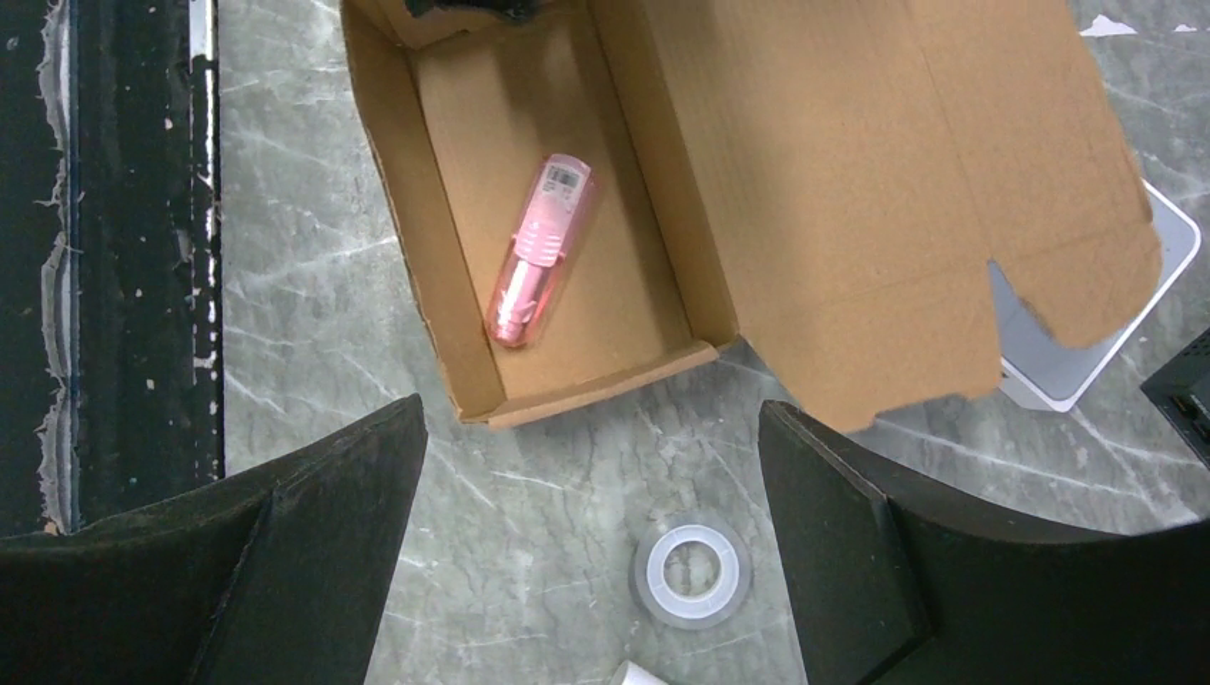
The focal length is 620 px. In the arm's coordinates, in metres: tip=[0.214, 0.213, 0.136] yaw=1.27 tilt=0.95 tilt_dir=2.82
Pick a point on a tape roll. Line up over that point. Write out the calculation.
Tape roll: at (695, 612)
Where the gripper would land: (598, 403)
Offset right in the picture ≈ 0.043 m
Offset up in the picture ≈ -0.090 m
Picture right, in the arm's axes = (cos(yaw), sin(yaw)) = (cos(1.27), sin(1.27)) = (0.296, 0.955)
Picture up, in the arm's axes = (-sin(yaw), cos(yaw)) = (-0.955, 0.296)
Move = offset right × picture right + offset up × picture up = 0.043 × (0.296, 0.955) + (-0.090) × (-0.955, 0.296) = (0.099, 0.014) m
Target = tip + move = (0.214, 0.213) + (0.099, 0.014) = (0.313, 0.227) m
Distance to move = √(0.099² + 0.014²) = 0.100 m
Already lined up (within 0.02 m)? 0.100 ≥ 0.02, so no
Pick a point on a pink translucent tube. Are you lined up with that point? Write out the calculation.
Pink translucent tube: at (561, 196)
Where the gripper would land: (598, 403)
Offset right in the picture ≈ -0.016 m
Offset up in the picture ≈ 0.089 m
Picture right, in the arm's axes = (cos(yaw), sin(yaw)) = (cos(1.27), sin(1.27)) = (0.296, 0.955)
Picture up, in the arm's axes = (-sin(yaw), cos(yaw)) = (-0.955, 0.296)
Move = offset right × picture right + offset up × picture up = -0.016 × (0.296, 0.955) + 0.089 × (-0.955, 0.296) = (-0.090, 0.011) m
Target = tip + move = (0.214, 0.213) + (-0.090, 0.011) = (0.124, 0.224) m
Distance to move = √((-0.090)² + 0.011²) = 0.091 m
Lined up (within 0.02 m)? 0.091 ≥ 0.02, so no
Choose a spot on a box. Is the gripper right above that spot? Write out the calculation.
Box: at (851, 149)
Where the gripper would land: (598, 403)
Offset right in the picture ≈ 0.088 m
Offset up in the picture ≈ 0.089 m
Picture right, in the arm's axes = (cos(yaw), sin(yaw)) = (cos(1.27), sin(1.27)) = (0.296, 0.955)
Picture up, in the arm's axes = (-sin(yaw), cos(yaw)) = (-0.955, 0.296)
Move = offset right × picture right + offset up × picture up = 0.088 × (0.296, 0.955) + 0.089 × (-0.955, 0.296) = (-0.059, 0.110) m
Target = tip + move = (0.214, 0.213) + (-0.059, 0.110) = (0.155, 0.323) m
Distance to move = √((-0.059)² + 0.110²) = 0.125 m
Lined up (within 0.02 m)? 0.125 ≥ 0.02, so no
